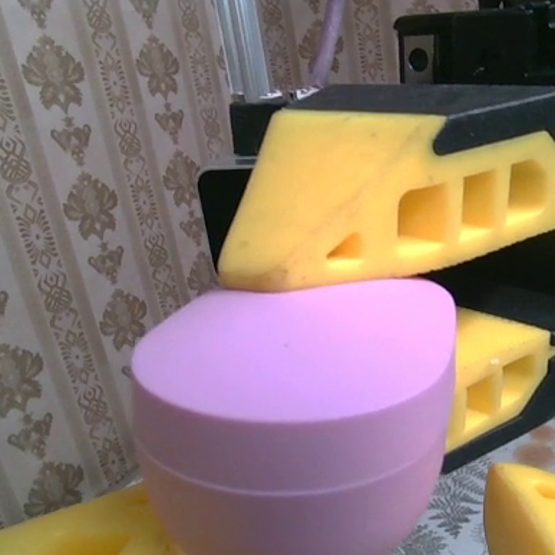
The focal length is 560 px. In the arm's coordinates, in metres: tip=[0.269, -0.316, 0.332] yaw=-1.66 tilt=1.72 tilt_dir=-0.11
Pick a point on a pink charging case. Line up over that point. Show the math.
Pink charging case: at (293, 430)
Spot straight below the gripper: (351, 490)
Gap right in the image ≈ -0.001 m
Gap up in the image ≈ -0.031 m, after correcting for the viewing angle (in raw pixels, the point is above the landing spot)
Image right, in the arm's axes = (cos(yaw), sin(yaw)) = (cos(-1.66), sin(-1.66)) = (-0.089, -0.996)
Image up, in the arm's axes = (-sin(yaw), cos(yaw)) = (0.996, -0.089)
Move = gap right × image right + gap up × image up = -0.001 × (-0.089, -0.996) + (-0.031) × (0.996, -0.089) = (-0.031, 0.004) m
Goal = tip + move = (0.269, -0.316) + (-0.031, 0.004) = (0.238, -0.312) m
Distance to move = √((-0.031)² + 0.004²) = 0.031 m
Lined up to begin with (within 0.02 m)? 0.031 ≥ 0.02, so no
